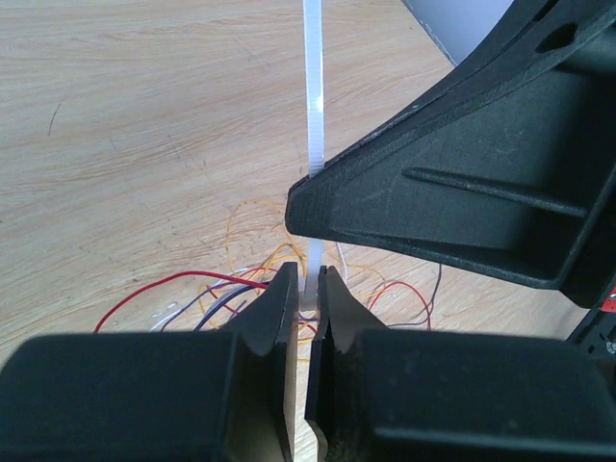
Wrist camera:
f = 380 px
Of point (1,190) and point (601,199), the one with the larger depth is point (1,190).
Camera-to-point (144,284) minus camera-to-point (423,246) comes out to 0.243 meters.
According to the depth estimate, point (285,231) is 0.432 meters from the camera.
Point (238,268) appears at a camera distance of 0.395 meters.
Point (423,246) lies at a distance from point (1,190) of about 0.394 meters.
